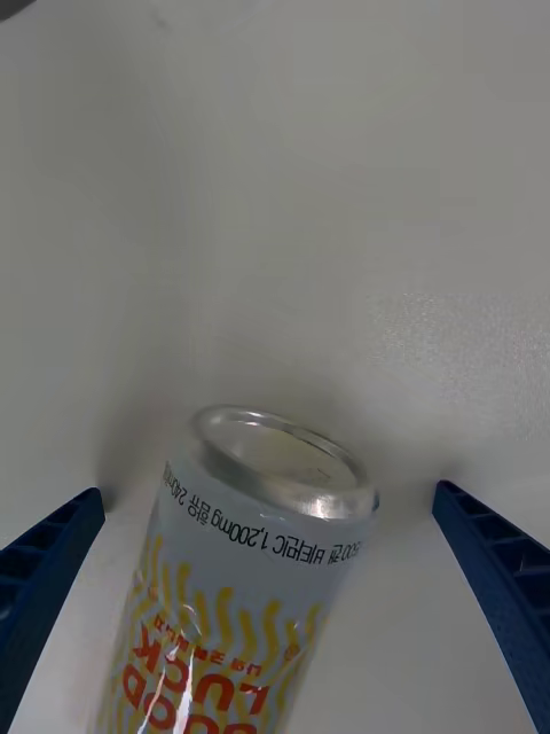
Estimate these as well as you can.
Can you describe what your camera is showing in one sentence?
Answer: A white drink can with yellow wavy lines and red lettering is on a plain pale surface, with a dark blue gripper finger on each side of the view.
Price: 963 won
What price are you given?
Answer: 963 won
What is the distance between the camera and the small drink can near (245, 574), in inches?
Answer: Approximately 3.5 inches.
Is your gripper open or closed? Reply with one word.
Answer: Open
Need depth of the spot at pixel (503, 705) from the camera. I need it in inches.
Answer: 5.5 inches from the camera.
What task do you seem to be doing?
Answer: Picking up a drink can
